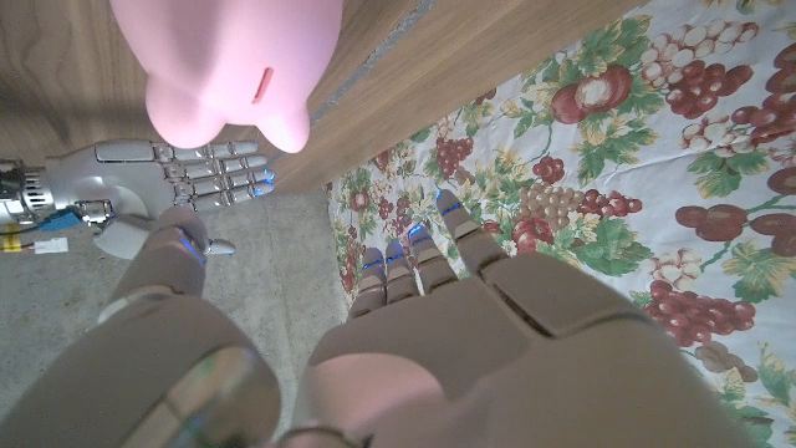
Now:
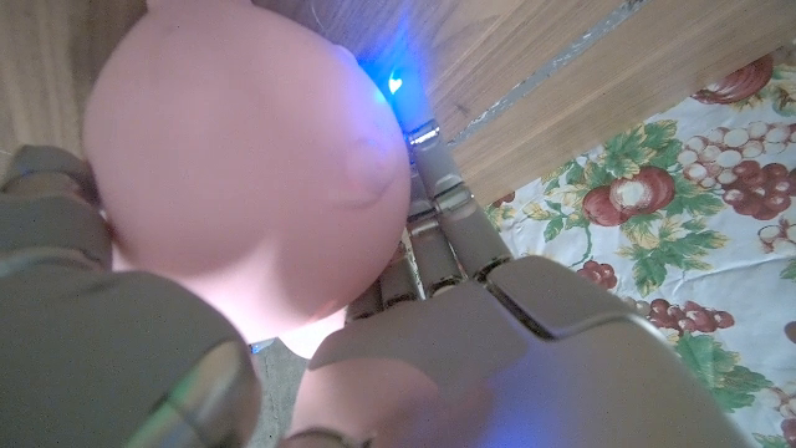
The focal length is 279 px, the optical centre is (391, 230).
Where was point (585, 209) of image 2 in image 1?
[552, 107]
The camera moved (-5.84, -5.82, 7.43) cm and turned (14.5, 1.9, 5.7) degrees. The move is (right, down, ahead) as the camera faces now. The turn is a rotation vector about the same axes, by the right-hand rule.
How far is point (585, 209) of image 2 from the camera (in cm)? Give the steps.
Same point in image 1: (552, 107)
Lens distortion: small, but non-square pixels can throw off triangulation
Estimated depth ≈ 41.6 cm
